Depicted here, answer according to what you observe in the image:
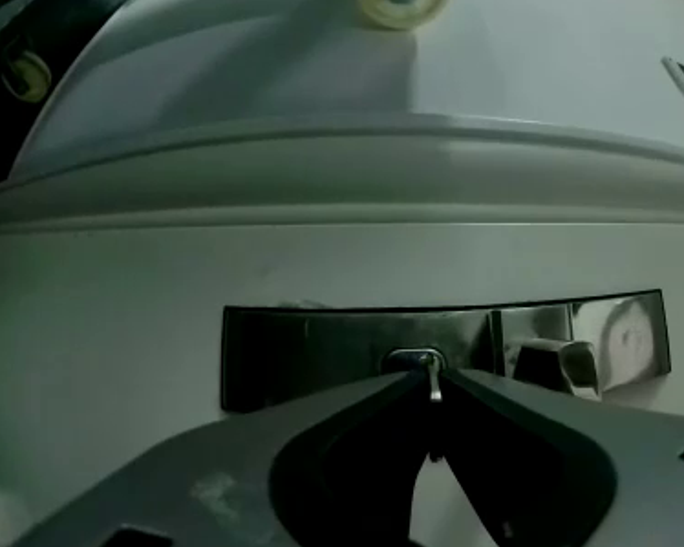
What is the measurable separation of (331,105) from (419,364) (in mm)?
264

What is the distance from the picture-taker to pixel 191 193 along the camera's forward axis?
9.82 inches

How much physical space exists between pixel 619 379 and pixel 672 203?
19.6cm

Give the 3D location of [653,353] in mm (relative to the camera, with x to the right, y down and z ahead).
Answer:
(214, 69, 116)

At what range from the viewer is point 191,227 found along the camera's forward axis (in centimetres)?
22.8

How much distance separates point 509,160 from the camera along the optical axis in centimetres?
19.2

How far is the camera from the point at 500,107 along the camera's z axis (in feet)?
0.748

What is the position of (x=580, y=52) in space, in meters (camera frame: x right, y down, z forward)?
(0.328, -0.326, 0.224)

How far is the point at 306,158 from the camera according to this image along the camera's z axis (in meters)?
0.230

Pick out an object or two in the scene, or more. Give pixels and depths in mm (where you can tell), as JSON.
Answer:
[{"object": "thin metal key", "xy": [436, 390]}, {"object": "lock plate", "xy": [330, 357], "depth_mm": 167}]

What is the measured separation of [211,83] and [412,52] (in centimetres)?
26.4

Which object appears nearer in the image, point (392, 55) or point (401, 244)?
point (401, 244)

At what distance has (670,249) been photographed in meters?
0.128

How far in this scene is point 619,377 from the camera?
121mm

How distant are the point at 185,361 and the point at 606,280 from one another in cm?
31.4

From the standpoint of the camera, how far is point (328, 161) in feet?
0.739

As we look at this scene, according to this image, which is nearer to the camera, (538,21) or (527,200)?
(527,200)

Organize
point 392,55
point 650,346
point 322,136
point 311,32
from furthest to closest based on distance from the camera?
point 311,32, point 392,55, point 322,136, point 650,346
